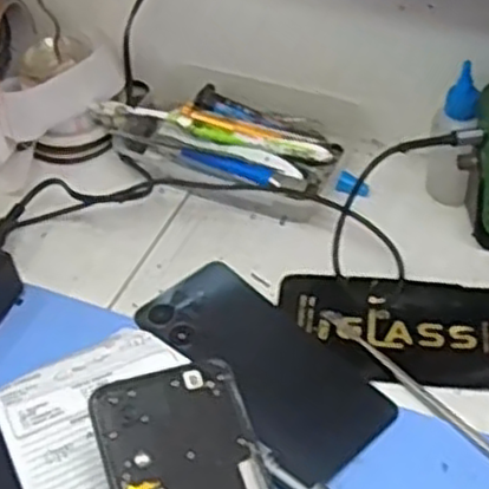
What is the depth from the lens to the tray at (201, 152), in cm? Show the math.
Edge pixels: (92, 106), (328, 185)
True size across the view ≈ 18.4 cm
Apparent size = √((328 − 92)² + (185 − 106)²) = 249 px
Focal length ≈ 830 px
Depth = focal length × true size ÷ apparent size = 830 × 18.4 ÷ 249 = 61.3 cm
